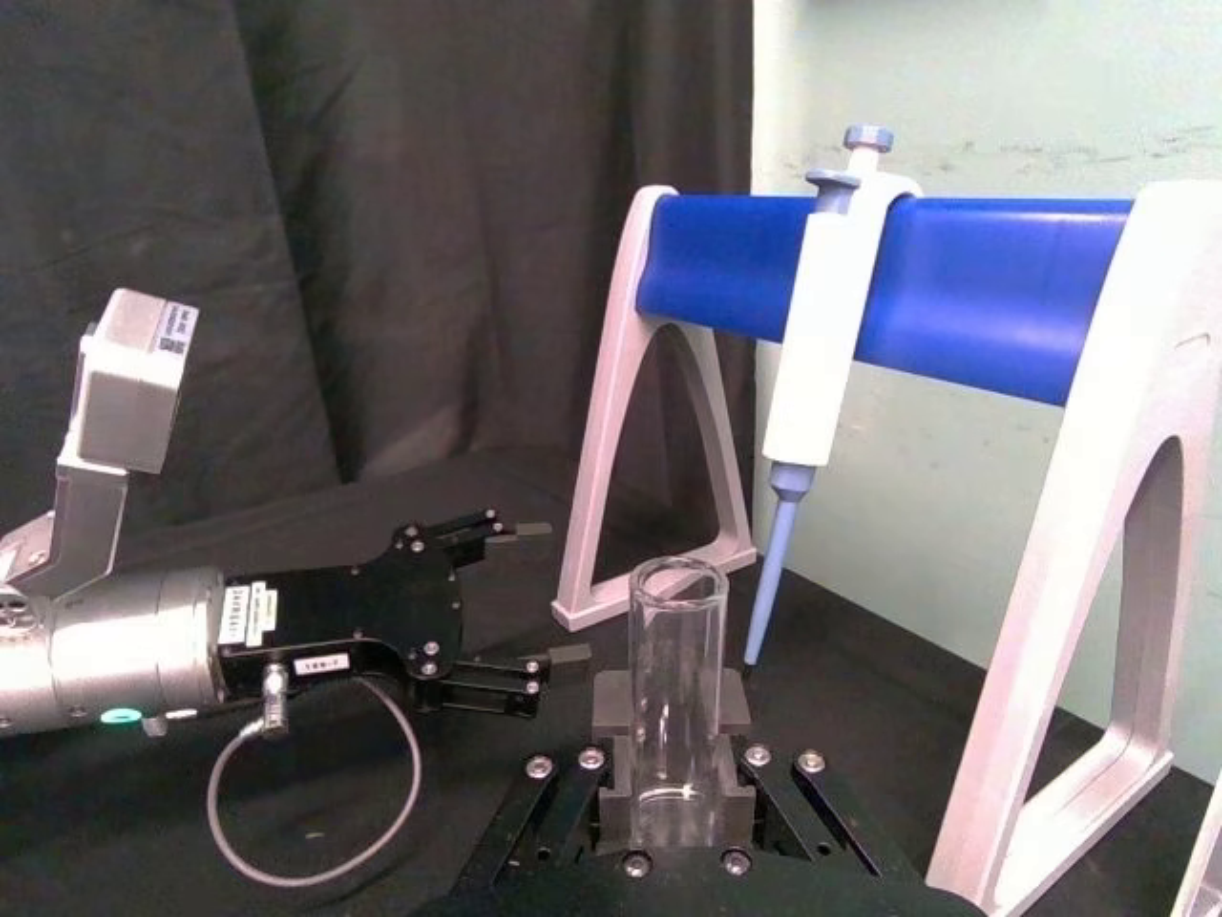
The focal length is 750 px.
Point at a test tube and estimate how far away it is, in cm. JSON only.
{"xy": [676, 616], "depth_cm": 13.1}
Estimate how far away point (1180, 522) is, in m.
0.282
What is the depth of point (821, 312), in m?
0.306
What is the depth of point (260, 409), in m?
0.682
